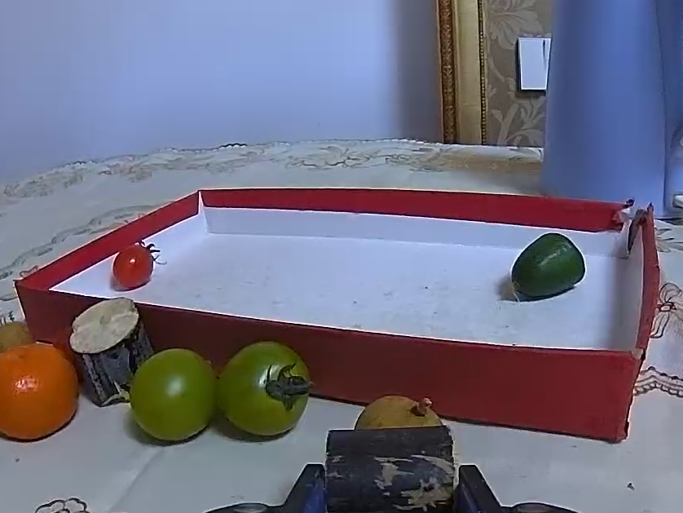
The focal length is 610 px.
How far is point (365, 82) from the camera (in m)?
1.045
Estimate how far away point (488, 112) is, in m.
0.965
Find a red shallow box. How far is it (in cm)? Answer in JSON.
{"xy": [389, 289], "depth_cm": 33.3}
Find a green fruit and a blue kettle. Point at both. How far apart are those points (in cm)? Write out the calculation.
Green fruit: pixel (173, 388), depth ≈ 20.8 cm
Blue kettle: pixel (648, 24), depth ≈ 38.5 cm
Gap in the image plane ≈ 37.0 cm
Depth gap = 38.5 - 20.8 = 17.7 cm
Straight-line distance = √(gap in the image plane² + depth gap²) = √(37.0² + 17.7²) = 41.0 cm
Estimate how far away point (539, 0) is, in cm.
87.3
